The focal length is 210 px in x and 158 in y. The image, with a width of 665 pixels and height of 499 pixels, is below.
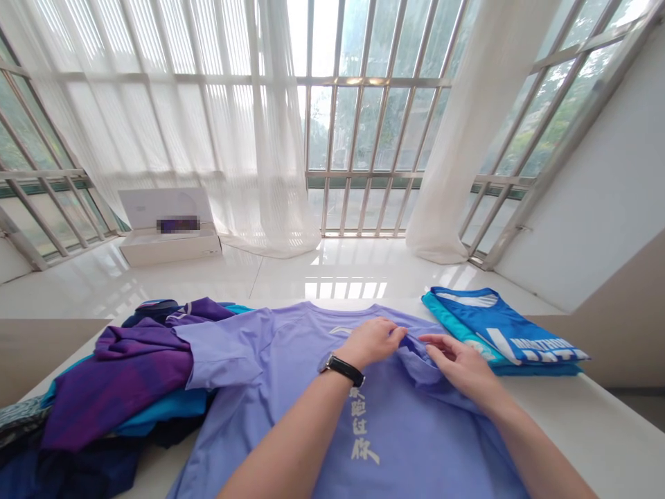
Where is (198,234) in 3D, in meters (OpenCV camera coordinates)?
(-0.650, -0.097, 0.956)

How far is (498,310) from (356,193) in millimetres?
805

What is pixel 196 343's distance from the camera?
30.6 cm

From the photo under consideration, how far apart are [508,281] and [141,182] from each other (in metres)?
1.629

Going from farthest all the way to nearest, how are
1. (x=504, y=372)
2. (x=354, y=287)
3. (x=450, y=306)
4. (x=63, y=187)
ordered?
(x=354, y=287) → (x=63, y=187) → (x=450, y=306) → (x=504, y=372)

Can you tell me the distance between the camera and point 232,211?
97.9 centimetres

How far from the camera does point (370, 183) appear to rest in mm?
1060

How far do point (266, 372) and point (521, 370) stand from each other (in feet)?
1.432

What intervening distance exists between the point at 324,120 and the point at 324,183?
0.319 meters

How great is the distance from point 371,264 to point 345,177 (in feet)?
2.259

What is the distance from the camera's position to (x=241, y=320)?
1.387 feet

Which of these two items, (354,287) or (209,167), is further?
(354,287)

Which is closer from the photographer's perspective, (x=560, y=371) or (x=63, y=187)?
(x=560, y=371)

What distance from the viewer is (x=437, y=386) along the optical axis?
0.360 metres

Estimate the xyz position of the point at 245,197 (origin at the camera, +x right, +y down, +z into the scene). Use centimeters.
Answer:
(-39.8, -31.2, 93.0)

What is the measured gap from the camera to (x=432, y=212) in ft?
3.304

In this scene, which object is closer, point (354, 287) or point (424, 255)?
point (424, 255)

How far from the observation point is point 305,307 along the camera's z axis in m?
0.513

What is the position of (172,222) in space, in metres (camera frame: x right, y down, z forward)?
(-0.785, -0.173, 0.951)

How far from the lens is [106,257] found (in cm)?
101.4

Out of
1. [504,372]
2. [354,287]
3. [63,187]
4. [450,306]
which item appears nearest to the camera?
[504,372]

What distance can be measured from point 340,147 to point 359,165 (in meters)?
0.131

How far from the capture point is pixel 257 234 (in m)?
1.004
